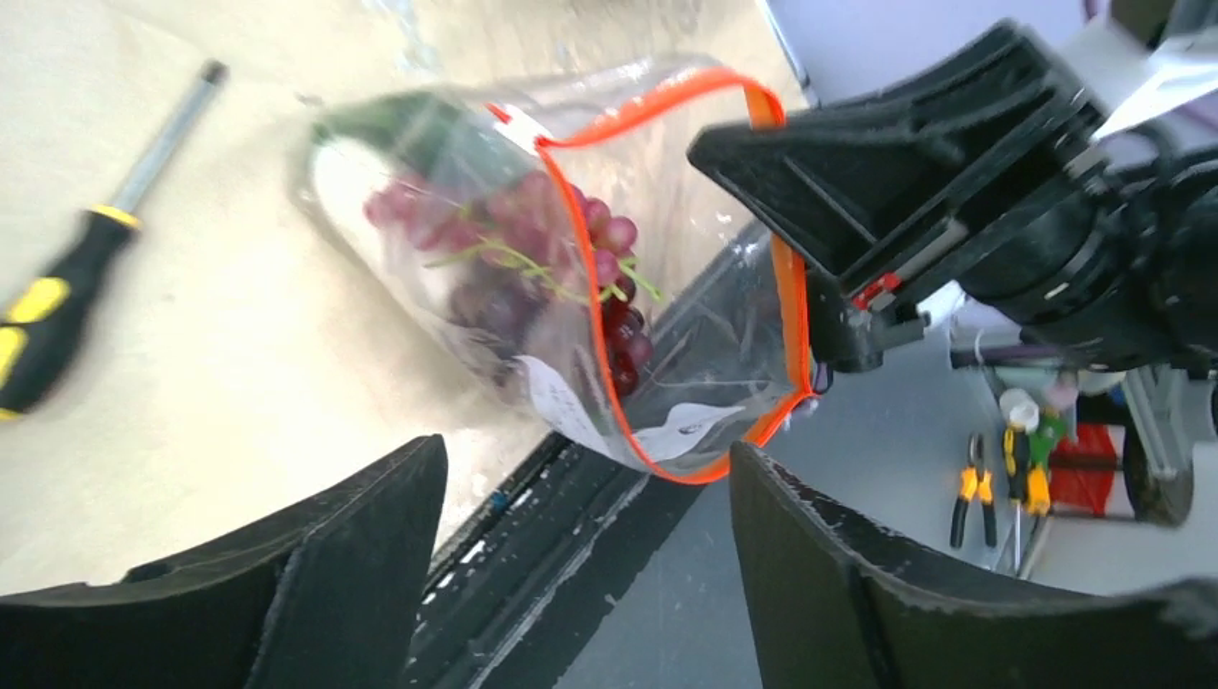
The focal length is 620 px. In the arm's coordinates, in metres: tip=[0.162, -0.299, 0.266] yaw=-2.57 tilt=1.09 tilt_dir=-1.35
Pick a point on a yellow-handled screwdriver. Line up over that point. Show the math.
Yellow-handled screwdriver: at (43, 322)
Spot straight below the gripper: (354, 440)
Error right in the picture ≈ -0.137 m
Error up in the picture ≈ 0.051 m
Picture right, in the arm's axes = (cos(yaw), sin(yaw)) = (cos(-2.57), sin(-2.57)) = (-0.841, -0.541)
Picture up, in the arm's axes = (-sin(yaw), cos(yaw)) = (0.541, -0.841)
Move = error right × picture right + error up × picture up = -0.137 × (-0.841, -0.541) + 0.051 × (0.541, -0.841) = (0.143, 0.031) m
Target = tip + move = (0.162, -0.299) + (0.143, 0.031) = (0.305, -0.268) m
Distance to move = √(0.143² + 0.031²) = 0.146 m
Lined up to begin with (within 0.02 m)? 0.146 ≥ 0.02, so no
